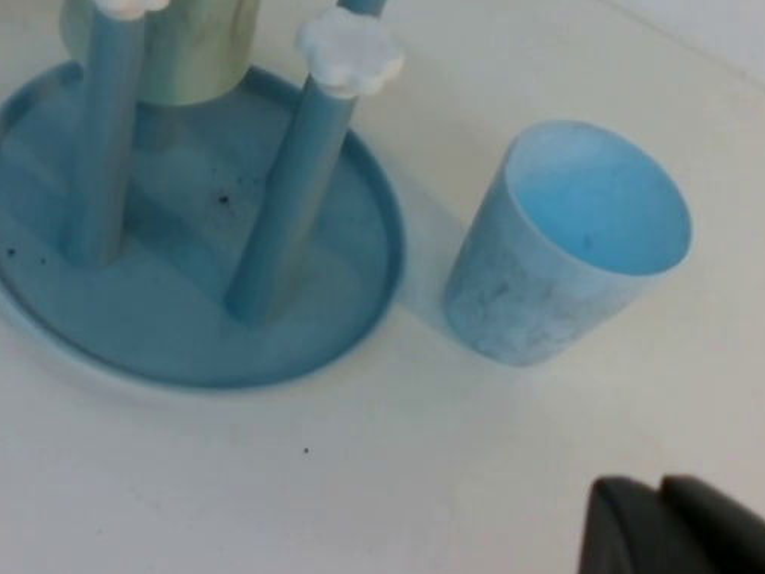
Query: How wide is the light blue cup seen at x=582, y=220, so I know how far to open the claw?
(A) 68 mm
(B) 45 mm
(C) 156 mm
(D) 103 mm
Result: A
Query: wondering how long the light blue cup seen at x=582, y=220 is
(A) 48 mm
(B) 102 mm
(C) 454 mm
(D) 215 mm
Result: B
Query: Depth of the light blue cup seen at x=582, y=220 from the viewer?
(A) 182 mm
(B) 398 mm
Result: B
